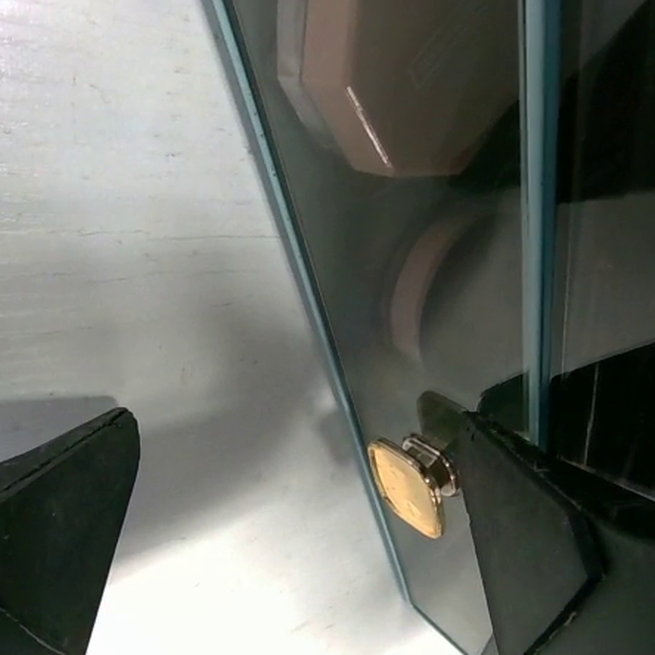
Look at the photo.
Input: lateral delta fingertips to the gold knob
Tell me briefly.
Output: About 3.5 cm right.
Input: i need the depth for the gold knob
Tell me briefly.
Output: Roughly 17.5 cm from the viewpoint.
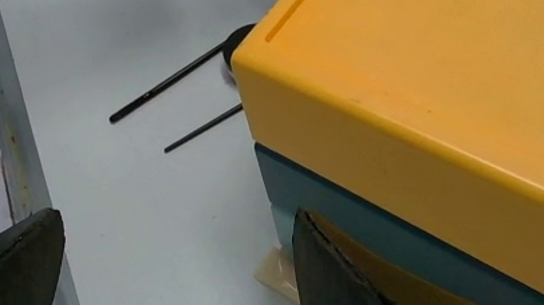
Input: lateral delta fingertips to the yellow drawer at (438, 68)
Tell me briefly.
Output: About 10.0 cm right.
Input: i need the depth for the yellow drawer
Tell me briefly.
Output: Roughly 20.6 cm from the viewpoint.
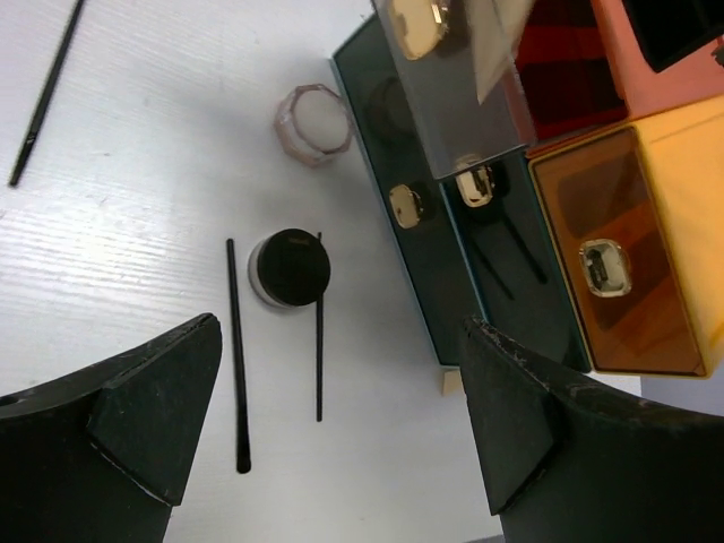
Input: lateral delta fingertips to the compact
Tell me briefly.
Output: About 4.5 cm left.
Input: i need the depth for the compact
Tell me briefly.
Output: Roughly 34.6 cm from the viewpoint.
